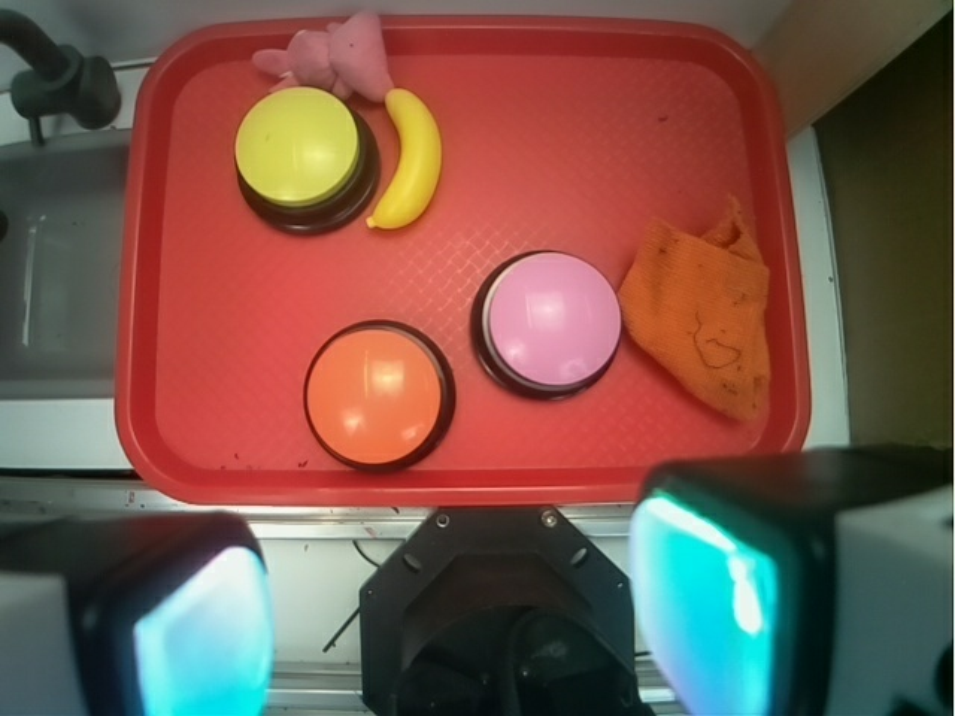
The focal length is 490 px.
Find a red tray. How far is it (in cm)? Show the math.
Pixel: (597, 105)
Opposite edges: (123, 261), (799, 261)
Span in pixels = 799 - 123 = 676 px
Physical span ~ 41.9 cm
Distance = focal length * physical span / span in pixels = 490 * 41.9 / 676 = 30.4 cm
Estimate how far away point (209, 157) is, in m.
0.316
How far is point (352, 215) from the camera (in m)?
0.306
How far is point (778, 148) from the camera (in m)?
0.293
